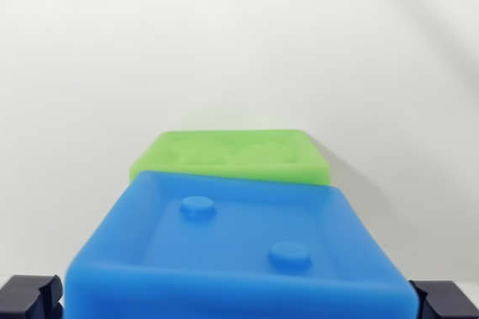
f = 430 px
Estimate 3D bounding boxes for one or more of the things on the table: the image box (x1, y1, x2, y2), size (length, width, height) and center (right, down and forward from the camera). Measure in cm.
- green plastic box: [130, 130, 329, 185]; [5.1, 0.6, 5.0]; [-0.3, -0.3, 13.3] cm

